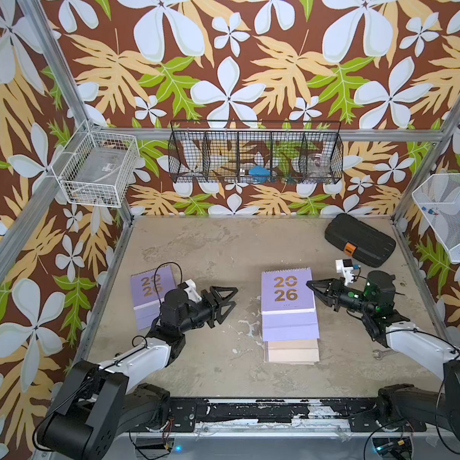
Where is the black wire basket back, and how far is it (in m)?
(207, 151), 0.988 m
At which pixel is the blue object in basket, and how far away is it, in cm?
(260, 174), 95.6 cm
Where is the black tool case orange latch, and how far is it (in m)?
(369, 245), 1.061 m
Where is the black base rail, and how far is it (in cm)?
(362, 414), 75.6 cm
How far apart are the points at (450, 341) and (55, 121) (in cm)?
141.0
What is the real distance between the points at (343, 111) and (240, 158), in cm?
37.0
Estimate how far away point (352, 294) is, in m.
0.745
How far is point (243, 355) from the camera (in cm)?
86.5
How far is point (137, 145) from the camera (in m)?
0.952
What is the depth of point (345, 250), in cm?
108.9
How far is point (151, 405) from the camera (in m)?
0.624
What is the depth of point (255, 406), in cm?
78.1
